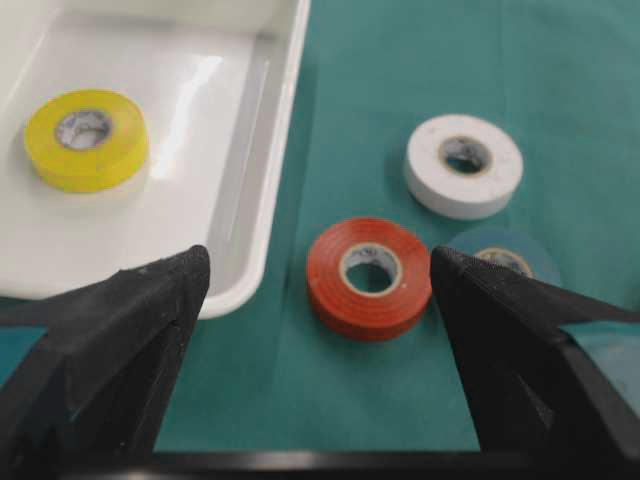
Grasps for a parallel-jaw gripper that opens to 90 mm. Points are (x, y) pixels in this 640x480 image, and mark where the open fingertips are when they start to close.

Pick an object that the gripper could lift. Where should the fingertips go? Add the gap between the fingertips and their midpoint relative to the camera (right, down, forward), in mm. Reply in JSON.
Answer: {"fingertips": [[292, 262], [439, 303]], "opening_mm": 90, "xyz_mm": [32, 28, 376]}

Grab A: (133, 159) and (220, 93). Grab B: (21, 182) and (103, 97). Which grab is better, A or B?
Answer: B

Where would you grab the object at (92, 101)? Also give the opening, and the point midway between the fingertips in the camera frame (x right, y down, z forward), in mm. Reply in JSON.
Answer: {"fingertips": [[20, 165], [157, 129]], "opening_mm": 90, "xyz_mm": [-145, -59, 419]}

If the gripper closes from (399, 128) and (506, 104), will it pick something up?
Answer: No

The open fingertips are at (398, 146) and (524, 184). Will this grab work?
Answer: Yes

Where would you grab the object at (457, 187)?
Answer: [[396, 148], [523, 195]]

